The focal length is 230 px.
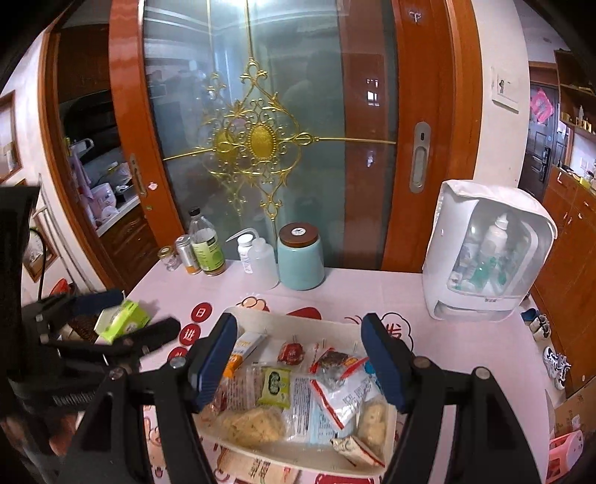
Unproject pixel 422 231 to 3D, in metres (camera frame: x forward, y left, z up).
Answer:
(0.499, -0.305, 0.063)

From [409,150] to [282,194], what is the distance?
1.025 feet

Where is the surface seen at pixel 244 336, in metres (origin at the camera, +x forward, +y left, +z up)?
(0.426, 0.108, -0.158)

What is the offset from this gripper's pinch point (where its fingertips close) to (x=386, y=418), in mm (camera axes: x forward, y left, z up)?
(117, -125, -195)

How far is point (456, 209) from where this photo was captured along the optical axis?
12.30 inches

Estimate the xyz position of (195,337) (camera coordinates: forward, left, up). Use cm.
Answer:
(44.7, 23.0, -17.9)

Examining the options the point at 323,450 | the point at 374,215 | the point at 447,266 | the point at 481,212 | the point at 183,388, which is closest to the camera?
the point at 183,388

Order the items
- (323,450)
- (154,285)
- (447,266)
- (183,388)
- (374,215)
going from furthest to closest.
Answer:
(154,285), (374,215), (447,266), (323,450), (183,388)

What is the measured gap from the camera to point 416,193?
17.71 inches

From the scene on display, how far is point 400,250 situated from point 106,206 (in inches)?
60.64

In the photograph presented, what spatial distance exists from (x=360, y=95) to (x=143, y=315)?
70.2 centimetres

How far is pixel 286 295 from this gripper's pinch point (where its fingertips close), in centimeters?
41.1

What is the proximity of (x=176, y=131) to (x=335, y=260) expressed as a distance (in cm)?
57.1

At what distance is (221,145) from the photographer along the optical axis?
1.586ft

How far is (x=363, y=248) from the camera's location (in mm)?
599

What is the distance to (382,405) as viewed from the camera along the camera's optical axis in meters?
0.269

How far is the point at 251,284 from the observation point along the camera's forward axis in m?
0.571

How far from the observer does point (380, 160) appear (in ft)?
1.445

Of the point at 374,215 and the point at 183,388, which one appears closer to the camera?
the point at 183,388

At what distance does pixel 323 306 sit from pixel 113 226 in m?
1.353

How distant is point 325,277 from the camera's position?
574 millimetres

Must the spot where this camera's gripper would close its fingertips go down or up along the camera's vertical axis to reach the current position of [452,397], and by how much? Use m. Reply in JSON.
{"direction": "down", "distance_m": 0.018}

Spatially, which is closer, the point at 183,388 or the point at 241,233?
the point at 183,388

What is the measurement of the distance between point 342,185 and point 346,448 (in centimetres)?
51.0

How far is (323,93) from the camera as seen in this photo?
376 mm

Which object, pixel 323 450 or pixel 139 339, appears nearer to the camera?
pixel 139 339

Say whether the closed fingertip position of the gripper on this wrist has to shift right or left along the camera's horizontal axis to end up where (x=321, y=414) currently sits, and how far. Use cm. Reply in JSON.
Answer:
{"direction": "right", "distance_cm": 3.4}
